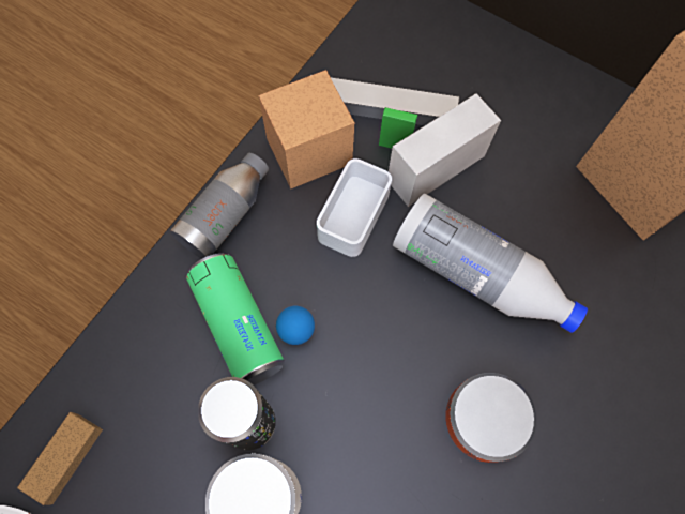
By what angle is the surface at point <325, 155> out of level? about 90 degrees
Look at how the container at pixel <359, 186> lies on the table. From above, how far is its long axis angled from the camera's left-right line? about 64 degrees
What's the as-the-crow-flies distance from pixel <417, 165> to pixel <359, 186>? about 0.098 metres
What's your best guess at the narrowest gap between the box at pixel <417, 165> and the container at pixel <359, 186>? about 0.007 metres
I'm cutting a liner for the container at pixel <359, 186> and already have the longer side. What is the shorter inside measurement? about 0.048 metres
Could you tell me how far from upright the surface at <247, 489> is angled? about 90 degrees
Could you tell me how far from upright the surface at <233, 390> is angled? about 90 degrees
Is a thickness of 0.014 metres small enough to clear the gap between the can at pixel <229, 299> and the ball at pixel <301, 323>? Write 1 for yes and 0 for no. 0
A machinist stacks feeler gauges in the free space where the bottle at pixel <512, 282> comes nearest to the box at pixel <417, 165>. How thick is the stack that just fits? about 0.011 metres
